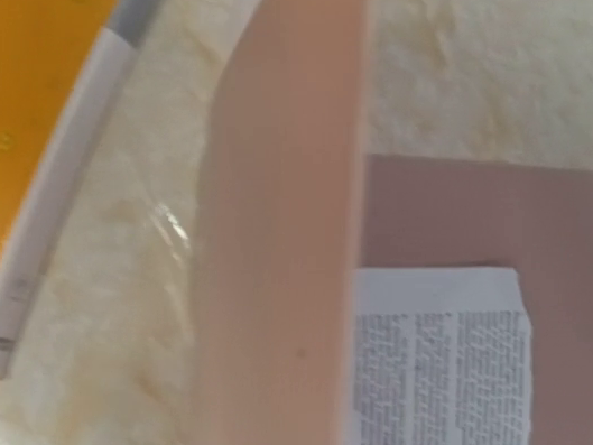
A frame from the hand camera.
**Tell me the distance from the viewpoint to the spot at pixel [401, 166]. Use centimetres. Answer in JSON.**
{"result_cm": 31.7}

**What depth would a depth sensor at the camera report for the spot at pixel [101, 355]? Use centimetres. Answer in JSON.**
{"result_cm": 28.0}

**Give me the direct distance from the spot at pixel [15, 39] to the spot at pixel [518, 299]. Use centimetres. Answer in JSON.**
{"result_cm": 32.3}

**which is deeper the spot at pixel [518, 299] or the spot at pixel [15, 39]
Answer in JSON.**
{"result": "spot at pixel [518, 299]"}

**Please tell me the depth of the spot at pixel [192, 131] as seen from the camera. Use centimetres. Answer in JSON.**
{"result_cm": 29.9}

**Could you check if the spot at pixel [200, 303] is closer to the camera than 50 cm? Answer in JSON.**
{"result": true}

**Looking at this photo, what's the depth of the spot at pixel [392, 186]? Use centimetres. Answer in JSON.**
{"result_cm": 31.6}

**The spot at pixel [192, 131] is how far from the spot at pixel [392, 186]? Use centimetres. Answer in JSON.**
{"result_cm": 11.4}

